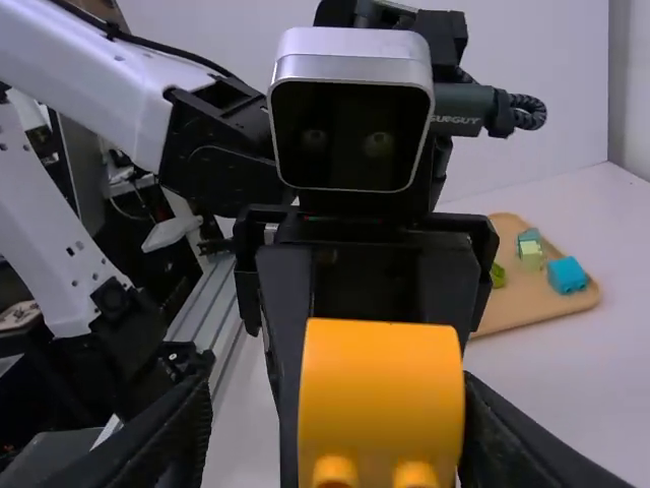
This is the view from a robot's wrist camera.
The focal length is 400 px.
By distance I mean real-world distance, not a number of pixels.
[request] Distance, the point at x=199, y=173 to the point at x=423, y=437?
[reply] 18.4 cm
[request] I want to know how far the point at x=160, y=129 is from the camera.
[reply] 21.3 cm
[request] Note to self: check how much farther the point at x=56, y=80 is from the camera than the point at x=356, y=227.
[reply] 7.5 cm
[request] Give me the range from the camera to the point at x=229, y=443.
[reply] 44.2 cm
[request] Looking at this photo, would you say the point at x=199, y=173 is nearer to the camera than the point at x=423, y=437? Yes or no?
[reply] No
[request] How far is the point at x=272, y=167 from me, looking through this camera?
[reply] 20.6 cm
